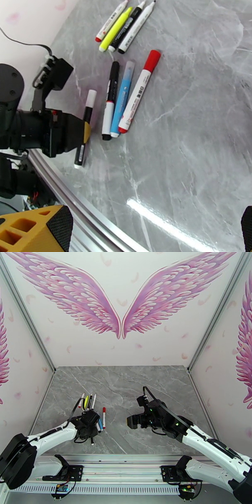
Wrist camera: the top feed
**Question:** In the wrist view, how should the gripper be shifted to sit in line with the metal rail @ column 98, row 222?
[A] left by 10.2 centimetres, down by 21.5 centimetres [B] left by 10.2 centimetres, up by 21.5 centimetres [C] right by 10.2 centimetres, up by 21.5 centimetres [D] right by 10.2 centimetres, down by 21.5 centimetres
**Answer:** A

**Question:** Left or right: where is the yellow highlighter @ column 115, row 29 relative to the jaws?
[A] left [B] right
**Answer:** A

**Question:** Looking at this photo, what's the depth of the metal rail @ column 98, row 222?
[A] 30.9 centimetres [B] 20.3 centimetres [C] 8.7 centimetres [D] 13.3 centimetres
**Answer:** A

